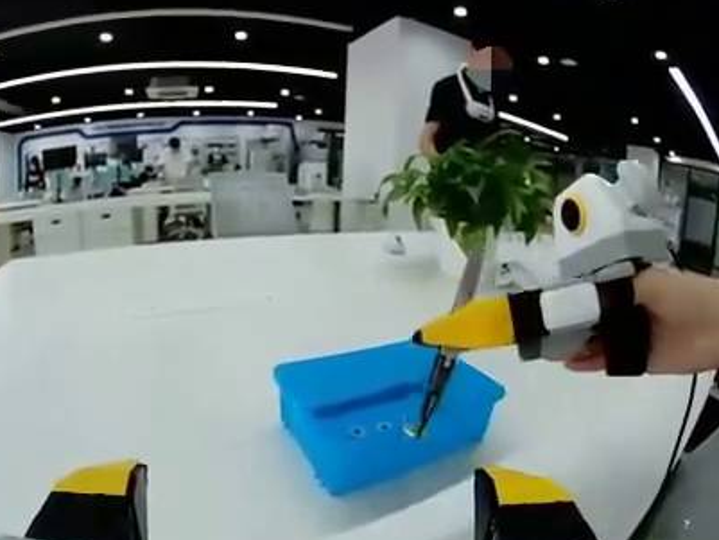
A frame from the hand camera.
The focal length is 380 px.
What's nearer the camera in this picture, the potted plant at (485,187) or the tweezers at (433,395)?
The tweezers is the nearer one.
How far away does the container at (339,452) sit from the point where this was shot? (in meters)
Roughly 0.219 meters from the viewpoint.
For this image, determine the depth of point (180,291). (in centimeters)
Estimated at 62.5 centimeters.
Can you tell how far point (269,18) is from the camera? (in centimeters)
Point (269,18) sits about 314.9 centimeters away.
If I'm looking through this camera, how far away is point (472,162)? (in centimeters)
Estimated at 72.1 centimeters.
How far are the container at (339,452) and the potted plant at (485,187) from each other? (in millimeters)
Around 612 millimeters, point to point.
